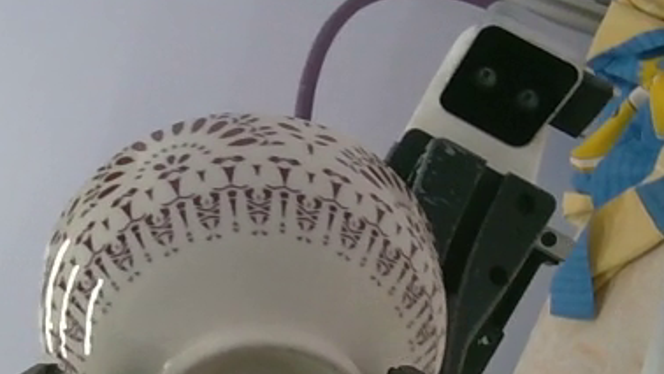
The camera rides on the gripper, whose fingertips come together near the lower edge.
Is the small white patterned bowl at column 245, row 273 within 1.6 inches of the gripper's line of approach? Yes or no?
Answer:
yes
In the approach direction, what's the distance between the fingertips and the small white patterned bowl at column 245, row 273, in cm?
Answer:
Moving straight along its axis, the tool tip reaches the level of the small white patterned bowl at column 245, row 273 after 1.3 centimeters.
